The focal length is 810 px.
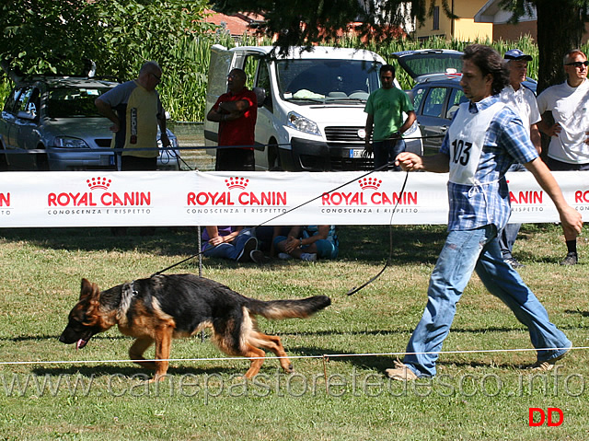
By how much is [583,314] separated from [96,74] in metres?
13.2

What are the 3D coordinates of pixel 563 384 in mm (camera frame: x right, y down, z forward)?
(1685, 1026, 5047)

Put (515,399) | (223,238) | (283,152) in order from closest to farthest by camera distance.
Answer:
(515,399) → (223,238) → (283,152)

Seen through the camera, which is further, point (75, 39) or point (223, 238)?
point (75, 39)

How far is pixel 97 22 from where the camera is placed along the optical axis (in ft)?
51.4

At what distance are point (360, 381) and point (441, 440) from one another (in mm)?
1090

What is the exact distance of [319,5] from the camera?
29.5ft

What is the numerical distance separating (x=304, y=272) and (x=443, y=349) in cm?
309

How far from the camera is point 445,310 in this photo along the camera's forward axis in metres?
5.04

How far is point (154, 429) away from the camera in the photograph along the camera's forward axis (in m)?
4.31

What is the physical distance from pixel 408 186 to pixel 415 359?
2044 mm

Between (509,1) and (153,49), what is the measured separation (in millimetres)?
9392

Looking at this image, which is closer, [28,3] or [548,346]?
[548,346]

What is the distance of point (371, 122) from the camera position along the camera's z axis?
11.9 meters

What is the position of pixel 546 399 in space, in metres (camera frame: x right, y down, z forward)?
(1.48, 1.05, 4.75)

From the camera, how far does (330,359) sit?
18.5 ft

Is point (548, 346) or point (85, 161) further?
point (85, 161)

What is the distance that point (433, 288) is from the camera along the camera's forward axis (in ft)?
16.6

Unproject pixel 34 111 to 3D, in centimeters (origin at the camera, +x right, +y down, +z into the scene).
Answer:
(-465, -194, 1441)

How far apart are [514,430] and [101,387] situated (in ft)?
8.25

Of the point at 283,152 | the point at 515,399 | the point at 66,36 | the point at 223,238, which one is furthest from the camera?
the point at 66,36

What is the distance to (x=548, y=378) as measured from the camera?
5137mm

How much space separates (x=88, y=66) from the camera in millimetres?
16547
